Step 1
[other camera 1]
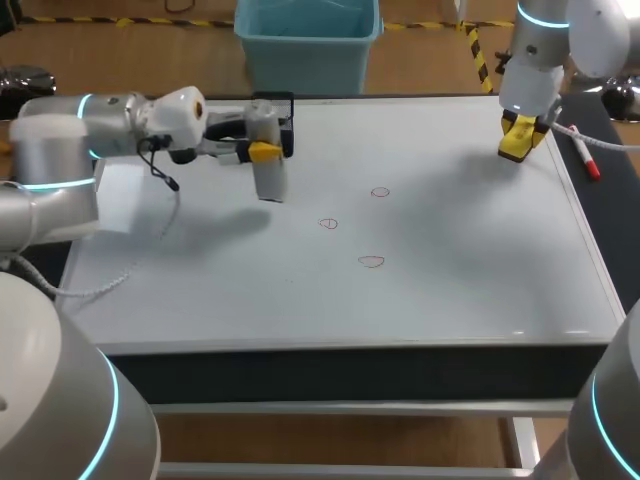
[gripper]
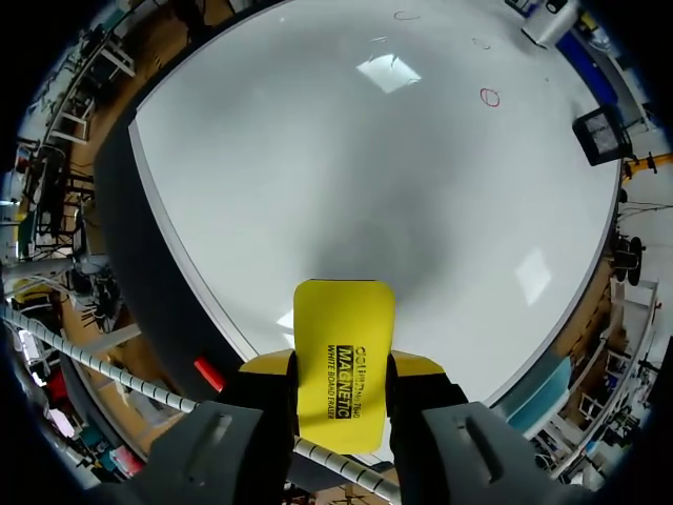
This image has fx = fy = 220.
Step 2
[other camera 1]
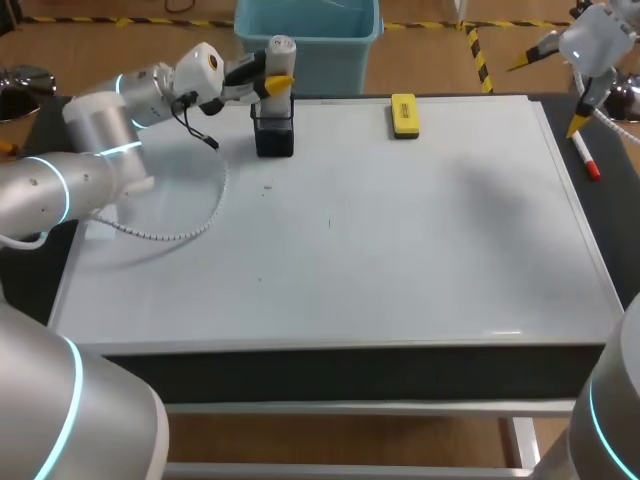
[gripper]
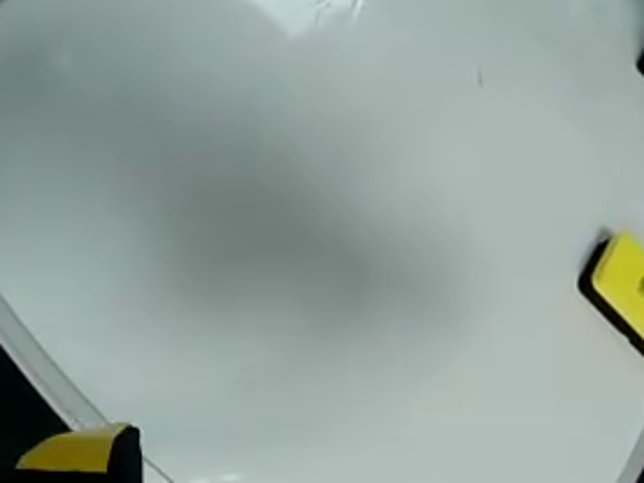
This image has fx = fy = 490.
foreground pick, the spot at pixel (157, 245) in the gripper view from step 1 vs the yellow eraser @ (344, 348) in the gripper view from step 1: The yellow eraser @ (344, 348) in the gripper view from step 1.
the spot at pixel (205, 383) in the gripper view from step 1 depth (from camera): 17.7 cm.
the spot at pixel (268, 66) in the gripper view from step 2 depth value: 30.6 cm.
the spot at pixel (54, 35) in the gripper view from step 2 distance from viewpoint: 28.6 cm.
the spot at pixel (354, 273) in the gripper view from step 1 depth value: 16.2 cm.
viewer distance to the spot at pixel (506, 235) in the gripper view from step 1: 15.8 cm.
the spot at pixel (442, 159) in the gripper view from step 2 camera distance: 30.9 cm.
